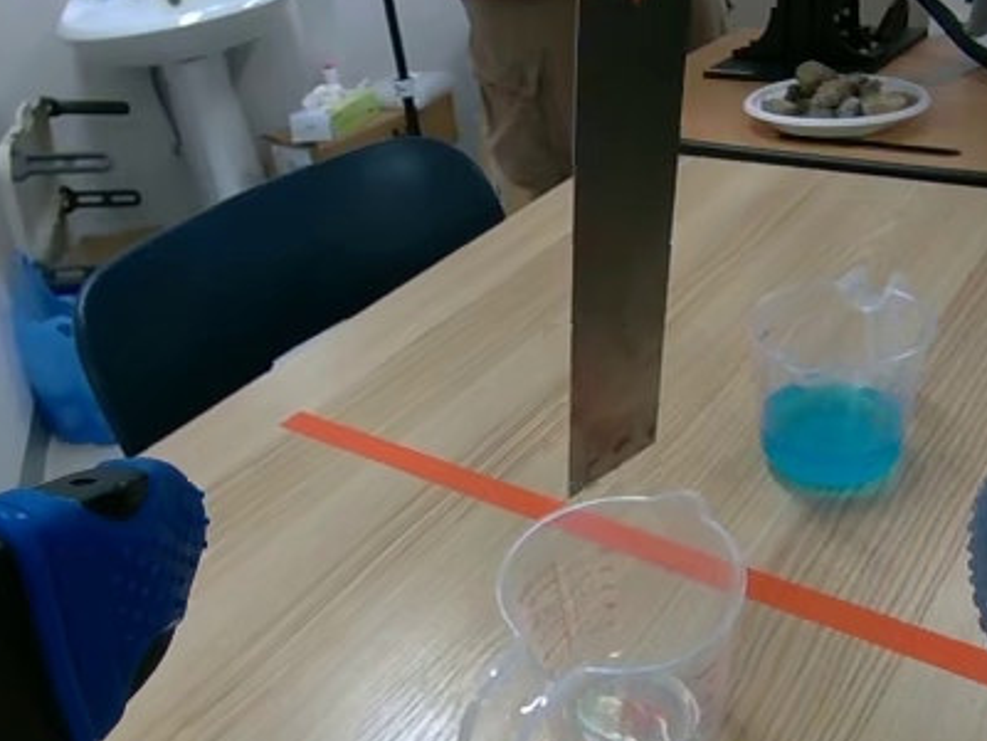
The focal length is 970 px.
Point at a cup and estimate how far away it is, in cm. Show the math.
Position in the image: (840, 344)
Opposite edges: (839, 278), (857, 490)
Span in pixels = sqrt((857 - 839)^2 + (490 - 278)^2) = 213 px
Real span ≈ 11.9 cm
Distance from the camera = focal length * real span / span in pixels = 970 * 11.9 / 213 = 54.2 cm
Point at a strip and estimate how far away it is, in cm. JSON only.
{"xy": [901, 638], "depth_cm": 43.4}
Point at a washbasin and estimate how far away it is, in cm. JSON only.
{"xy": [203, 16], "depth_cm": 234.5}
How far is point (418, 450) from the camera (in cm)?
60.5
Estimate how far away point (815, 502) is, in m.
0.52
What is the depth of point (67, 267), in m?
2.39
